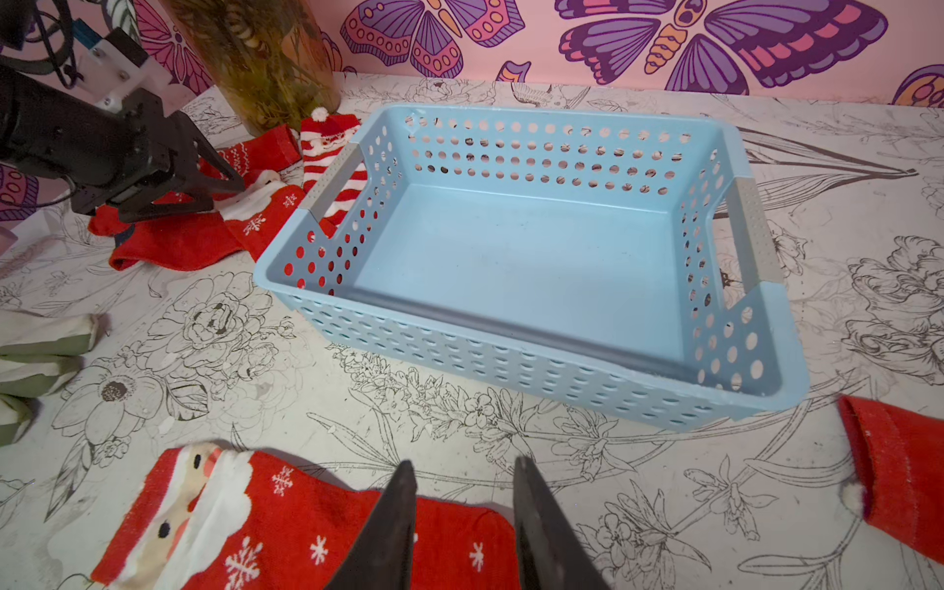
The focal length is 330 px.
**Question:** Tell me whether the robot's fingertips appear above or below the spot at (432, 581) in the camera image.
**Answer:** above

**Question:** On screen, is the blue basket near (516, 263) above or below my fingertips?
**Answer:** above

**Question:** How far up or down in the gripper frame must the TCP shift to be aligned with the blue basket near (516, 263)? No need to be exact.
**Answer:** 1 inch down

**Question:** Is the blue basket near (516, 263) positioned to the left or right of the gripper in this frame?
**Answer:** right

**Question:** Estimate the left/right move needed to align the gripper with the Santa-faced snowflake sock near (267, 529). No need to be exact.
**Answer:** 5 inches left

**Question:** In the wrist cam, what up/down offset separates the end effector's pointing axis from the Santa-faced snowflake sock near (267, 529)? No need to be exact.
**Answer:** 5 inches down

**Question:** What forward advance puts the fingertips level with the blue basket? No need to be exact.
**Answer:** around 8 inches

